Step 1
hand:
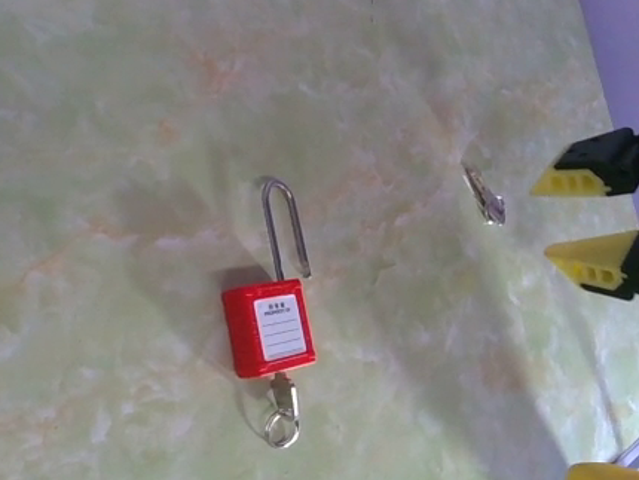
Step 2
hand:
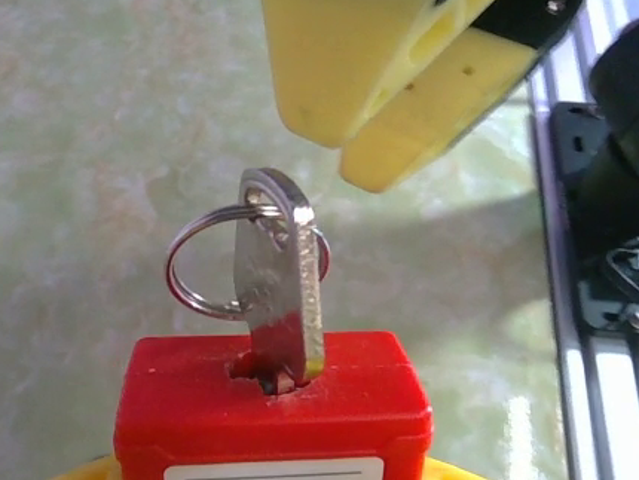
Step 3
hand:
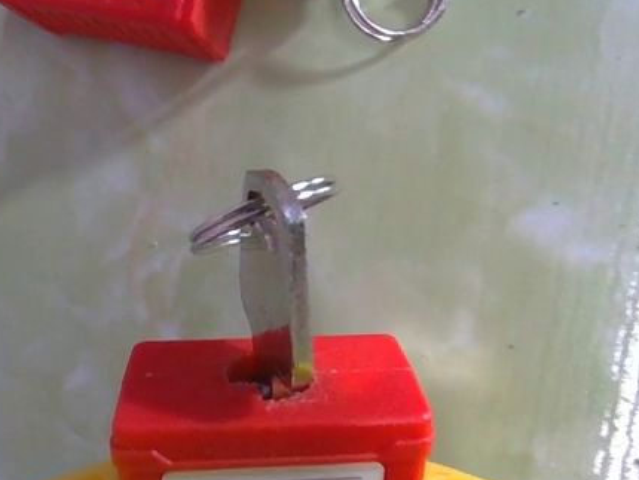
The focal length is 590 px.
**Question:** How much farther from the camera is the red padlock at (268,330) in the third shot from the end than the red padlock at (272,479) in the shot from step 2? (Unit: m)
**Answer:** 0.219 m

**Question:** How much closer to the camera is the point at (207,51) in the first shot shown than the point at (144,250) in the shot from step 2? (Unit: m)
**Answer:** 0.090 m

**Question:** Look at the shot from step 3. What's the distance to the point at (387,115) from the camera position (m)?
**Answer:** 0.119 m

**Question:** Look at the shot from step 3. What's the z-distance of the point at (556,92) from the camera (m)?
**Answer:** 0.115 m

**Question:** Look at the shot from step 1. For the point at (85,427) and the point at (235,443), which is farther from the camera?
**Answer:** the point at (235,443)

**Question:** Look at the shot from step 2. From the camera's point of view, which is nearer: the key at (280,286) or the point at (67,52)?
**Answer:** the key at (280,286)

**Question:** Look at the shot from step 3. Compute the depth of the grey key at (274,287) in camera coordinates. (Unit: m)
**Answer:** 0.069 m

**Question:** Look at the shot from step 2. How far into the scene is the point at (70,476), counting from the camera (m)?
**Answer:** 0.076 m

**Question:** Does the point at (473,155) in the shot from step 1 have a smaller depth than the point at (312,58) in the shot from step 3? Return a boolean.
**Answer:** false

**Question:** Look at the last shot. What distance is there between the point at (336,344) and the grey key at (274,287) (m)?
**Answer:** 0.018 m

